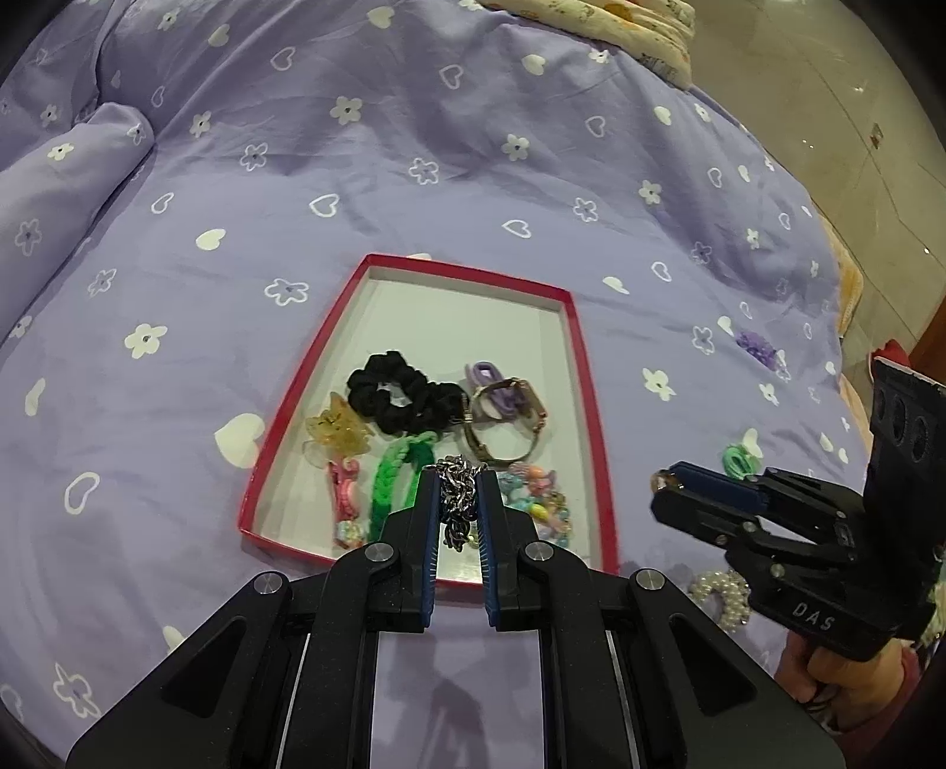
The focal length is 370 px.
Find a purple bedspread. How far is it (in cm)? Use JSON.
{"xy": [355, 178], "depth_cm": 38.8}
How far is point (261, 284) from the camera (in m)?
0.298
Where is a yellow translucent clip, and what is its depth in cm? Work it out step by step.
Location: (337, 434)
Opposite edges: (321, 412), (361, 454)
Span in pixels = √((361 − 321)² + (454 − 412)²) = 58 px
True span ≈ 3.7 cm
Distance from the camera = focal length × true span / span in pixels = 370 × 3.7 / 58 = 23.6 cm
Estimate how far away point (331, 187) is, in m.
0.384
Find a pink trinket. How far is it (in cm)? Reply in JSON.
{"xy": [344, 491], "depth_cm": 19.6}
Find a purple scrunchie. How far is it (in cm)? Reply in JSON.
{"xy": [755, 346], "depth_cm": 41.3}
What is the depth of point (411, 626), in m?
0.065
